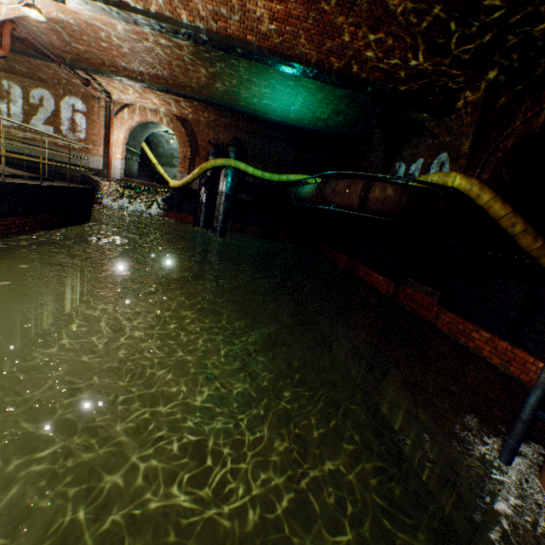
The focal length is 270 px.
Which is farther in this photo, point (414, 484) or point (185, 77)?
point (185, 77)

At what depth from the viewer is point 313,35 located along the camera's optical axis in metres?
6.32

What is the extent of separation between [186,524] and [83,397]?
4.20 meters

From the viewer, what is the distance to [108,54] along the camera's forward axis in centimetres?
976

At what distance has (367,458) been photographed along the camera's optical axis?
658 centimetres

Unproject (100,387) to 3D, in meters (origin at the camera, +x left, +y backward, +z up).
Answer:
(4.77, -7.54, -3.19)

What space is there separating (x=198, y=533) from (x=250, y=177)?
53.0 feet

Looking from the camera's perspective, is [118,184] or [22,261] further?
[118,184]

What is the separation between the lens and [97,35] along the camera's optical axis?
8.76m

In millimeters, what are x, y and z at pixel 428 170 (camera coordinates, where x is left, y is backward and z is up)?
(-5954, -10383, 3877)

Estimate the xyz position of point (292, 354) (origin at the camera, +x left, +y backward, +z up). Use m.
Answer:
(-0.82, -11.12, -3.35)

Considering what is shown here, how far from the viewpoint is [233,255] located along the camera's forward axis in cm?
1593

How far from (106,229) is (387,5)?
48.6 ft

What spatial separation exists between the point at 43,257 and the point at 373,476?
10223 mm

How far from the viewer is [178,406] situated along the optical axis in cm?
783

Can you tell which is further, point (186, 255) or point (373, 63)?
point (186, 255)

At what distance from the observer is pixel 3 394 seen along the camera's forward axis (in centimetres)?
621

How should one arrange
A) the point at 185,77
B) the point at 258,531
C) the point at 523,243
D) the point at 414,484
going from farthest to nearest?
the point at 185,77 > the point at 523,243 > the point at 414,484 > the point at 258,531

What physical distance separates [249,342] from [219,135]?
1216 centimetres

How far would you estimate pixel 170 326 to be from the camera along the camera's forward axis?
12008mm

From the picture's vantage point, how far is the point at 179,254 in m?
15.5

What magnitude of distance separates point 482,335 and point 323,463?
4627 millimetres

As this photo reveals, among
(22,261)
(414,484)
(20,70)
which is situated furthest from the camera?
(20,70)
